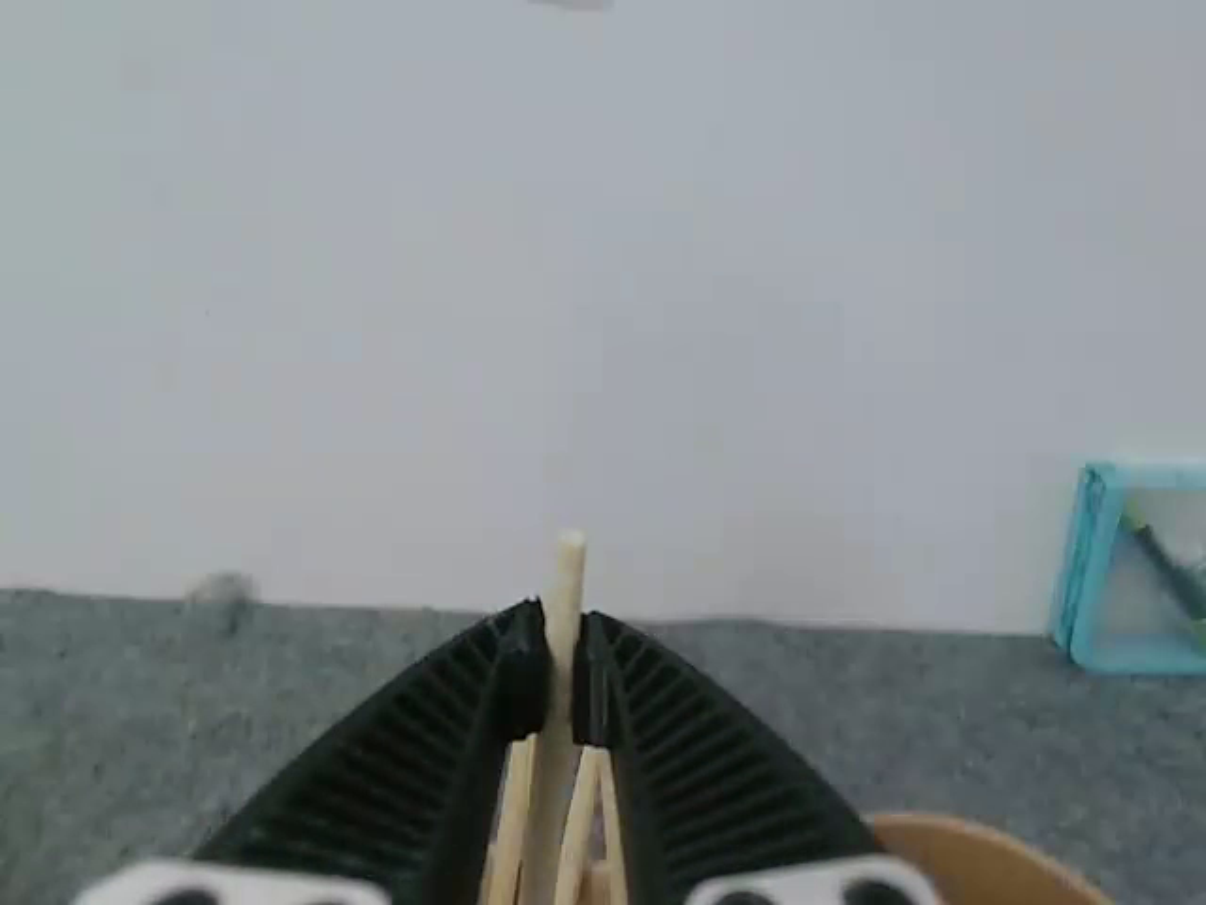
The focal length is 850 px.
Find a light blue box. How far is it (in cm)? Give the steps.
Position in the image: (1140, 568)
Edge pixels: (1127, 464), (1127, 674)
Size in pixels = 674 - 464 = 210 px
Physical size: about 12.3 cm
Distance = focal length * physical size / size in pixels = 850 * 12.3 / 210 = 49.8 cm
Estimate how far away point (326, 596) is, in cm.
53.4
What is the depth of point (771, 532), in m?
0.499
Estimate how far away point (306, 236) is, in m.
0.424
